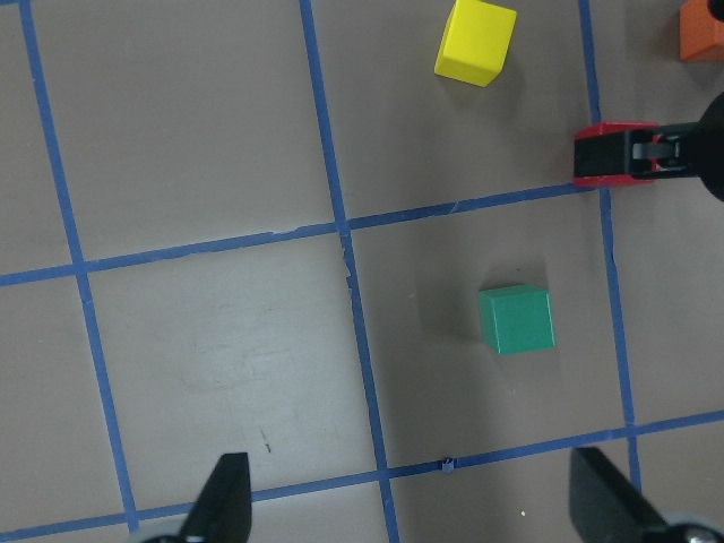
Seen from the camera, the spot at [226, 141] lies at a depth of 46.7 cm.
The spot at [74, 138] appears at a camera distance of 46.2 cm.
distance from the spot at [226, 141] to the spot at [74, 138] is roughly 13.4 cm
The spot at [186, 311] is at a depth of 48.0 cm.
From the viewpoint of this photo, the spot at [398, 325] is 48.8 cm away.
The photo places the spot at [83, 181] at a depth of 46.6 cm.
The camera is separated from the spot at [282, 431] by 49.4 cm.
